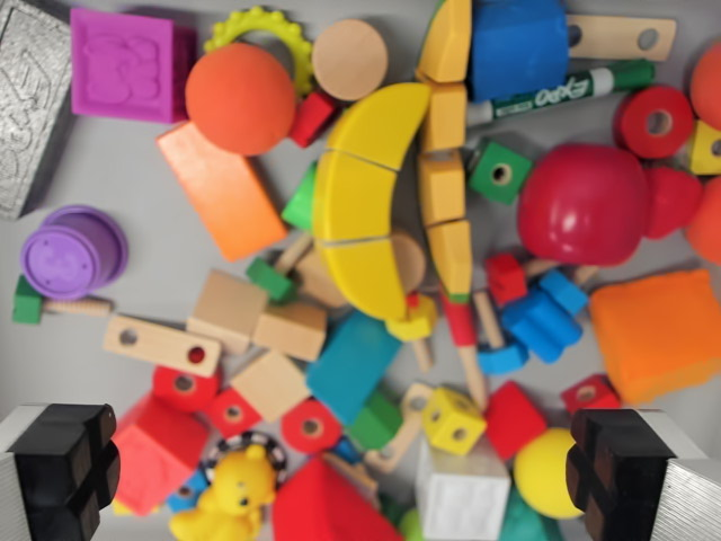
camera distance: the surface at (211, 264) less than the surface at (83, 90)? True or false? False.
Give me the range from the camera to the surface at (530, 268). No need to be exact. 16 inches.
Seen from the camera, which is farther off, the surface at (242, 264) or the surface at (392, 254)? The surface at (242, 264).
What distance is the surface at (514, 152) from the camera at? No need to be exact. 14 inches.
I need the actual distance from the surface at (184, 85) to the surface at (211, 264), not the on-screen one. No need to be exact. 5 inches.
How far off is the surface at (83, 90) from the surface at (514, 152)? No need to be exact. 10 inches.
